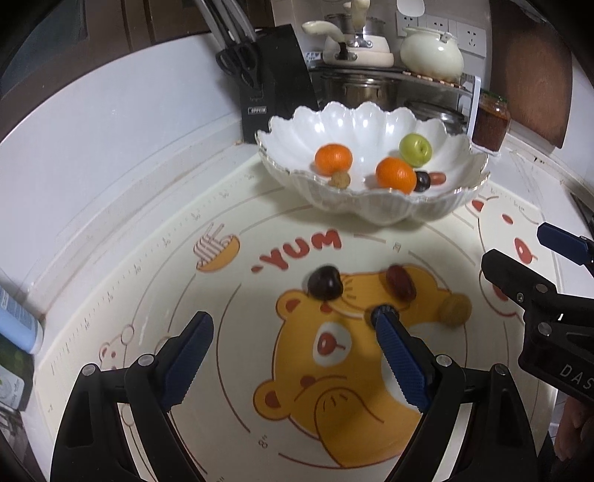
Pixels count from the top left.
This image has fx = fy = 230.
Input: Looking at this photo, is the point at (379, 422) or the point at (129, 308) farther from where the picture was taken?
Output: The point at (129, 308)
Input: Is the point at (361, 197) farther from the camera than the point at (362, 426), or is it the other way around?
Output: The point at (361, 197)
Input: Compare the point at (421, 168) with the point at (188, 319): which one is closer to the camera?
Output: The point at (188, 319)
Input: Depth reading at the point at (287, 176)? A rough figure will do.
Output: 19 cm
Input: How far is the point at (421, 168) located from the point at (362, 426)? A rough figure will do.
Output: 32 cm
